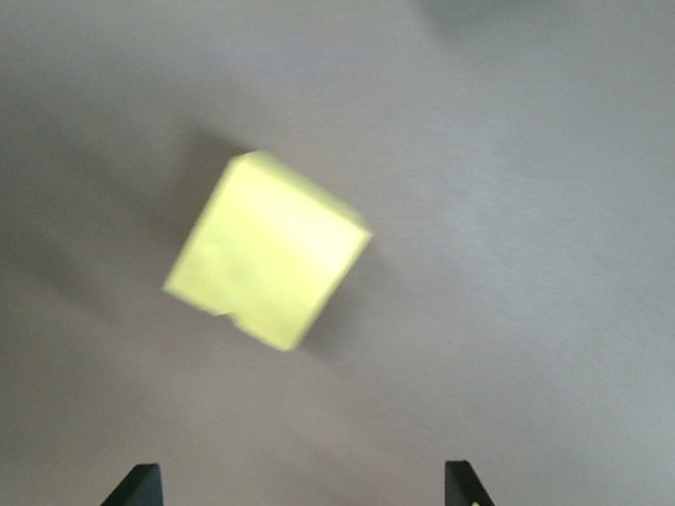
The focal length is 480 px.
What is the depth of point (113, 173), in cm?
23.4
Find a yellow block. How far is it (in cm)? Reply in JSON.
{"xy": [271, 246], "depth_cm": 18.6}
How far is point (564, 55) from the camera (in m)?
0.23
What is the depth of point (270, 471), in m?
0.29
